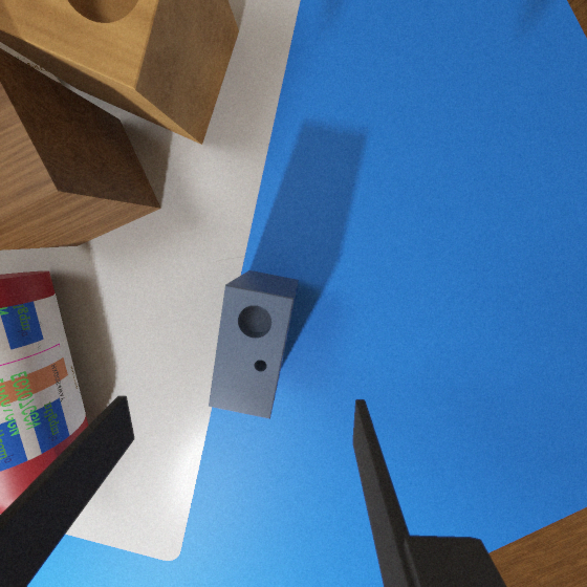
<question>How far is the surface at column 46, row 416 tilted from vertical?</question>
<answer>17 degrees.</answer>
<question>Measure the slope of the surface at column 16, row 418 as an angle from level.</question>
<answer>51 degrees.</answer>
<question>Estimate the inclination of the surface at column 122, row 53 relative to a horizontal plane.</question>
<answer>0 degrees.</answer>
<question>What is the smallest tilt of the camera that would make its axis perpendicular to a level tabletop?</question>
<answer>12 degrees.</answer>
